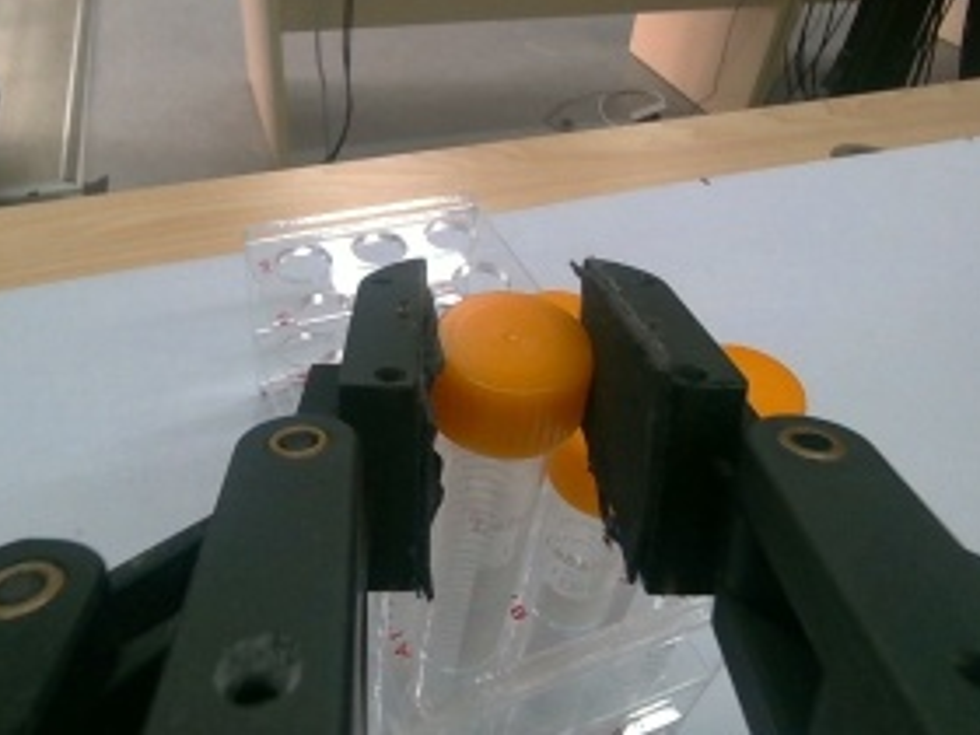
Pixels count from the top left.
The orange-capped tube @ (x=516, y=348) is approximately 1.8 cm in width.
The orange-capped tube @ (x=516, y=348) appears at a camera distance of 10.2 cm.
